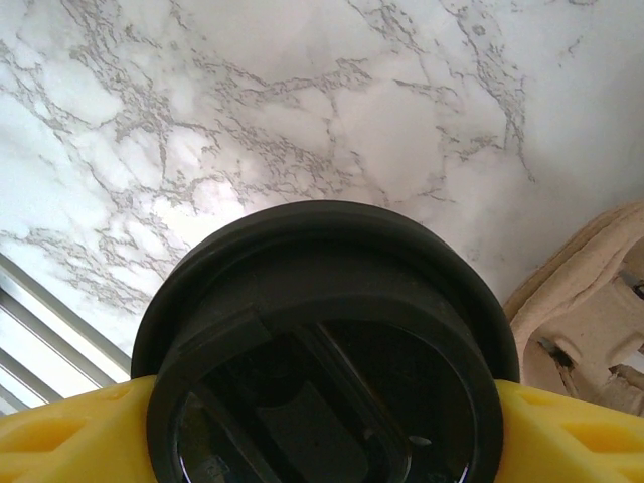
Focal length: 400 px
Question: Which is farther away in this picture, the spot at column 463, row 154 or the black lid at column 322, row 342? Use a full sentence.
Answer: Of the two, the spot at column 463, row 154 and the black lid at column 322, row 342, the farther is the spot at column 463, row 154.

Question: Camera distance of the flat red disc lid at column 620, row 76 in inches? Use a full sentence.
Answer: The camera can't see the flat red disc lid from here.

